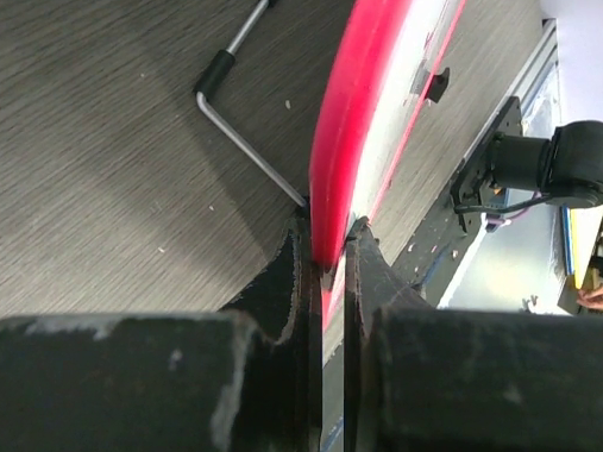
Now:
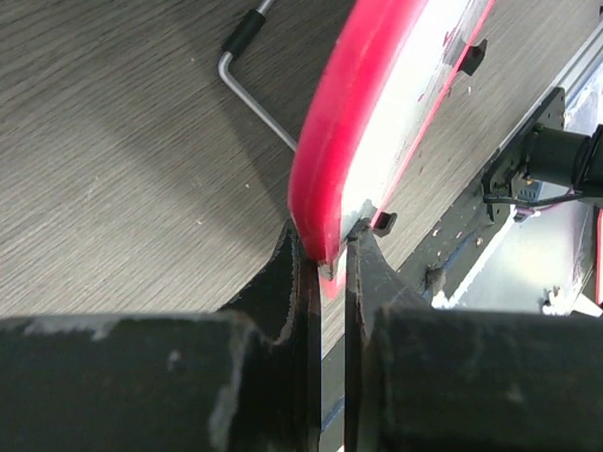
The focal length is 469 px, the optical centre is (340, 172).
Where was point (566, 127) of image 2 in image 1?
[525, 134]
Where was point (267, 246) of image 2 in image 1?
[237, 273]
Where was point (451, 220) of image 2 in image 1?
[424, 234]
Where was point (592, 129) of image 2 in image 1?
[550, 133]
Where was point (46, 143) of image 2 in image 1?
out of view
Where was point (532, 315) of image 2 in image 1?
on the gripper
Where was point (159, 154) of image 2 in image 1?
[112, 177]
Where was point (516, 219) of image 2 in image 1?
[488, 229]
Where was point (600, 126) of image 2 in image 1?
[557, 129]
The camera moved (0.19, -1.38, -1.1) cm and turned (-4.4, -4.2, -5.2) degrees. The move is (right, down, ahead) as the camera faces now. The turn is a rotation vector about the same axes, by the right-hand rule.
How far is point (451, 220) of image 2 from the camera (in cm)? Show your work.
Same point in image 1: (424, 234)
Lens distortion: small
Without the rotation = (424, 234) rotated by (4.4, 4.2, 5.2) degrees = (455, 207)
Disparity in y = 207 - 220 = -13 px
Pixels from centre = 207 - 172 = 35 px
Depth = (focal length * move down - pixels from centre * move ahead) / disparity = (469 * (-1.38) - 35 * (-1.1)) / (-13) = (-647.22 - (-38.5)) / (-13) = -608.72 / (-13) = 46.8 cm
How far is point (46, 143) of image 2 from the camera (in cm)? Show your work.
Same point in image 1: out of view, so can't triangulate
Depth ~ 19.0 cm
